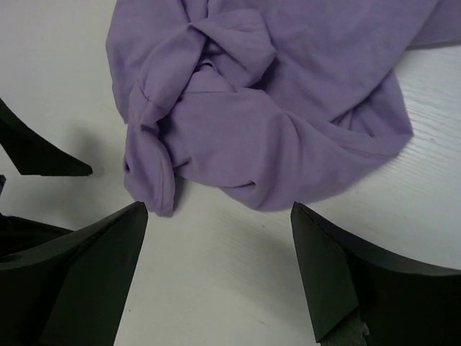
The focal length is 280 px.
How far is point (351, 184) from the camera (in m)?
0.242
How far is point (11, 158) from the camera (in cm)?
30.2
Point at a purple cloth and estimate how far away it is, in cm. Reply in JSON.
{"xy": [268, 101], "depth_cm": 21.7}
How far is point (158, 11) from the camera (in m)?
0.275
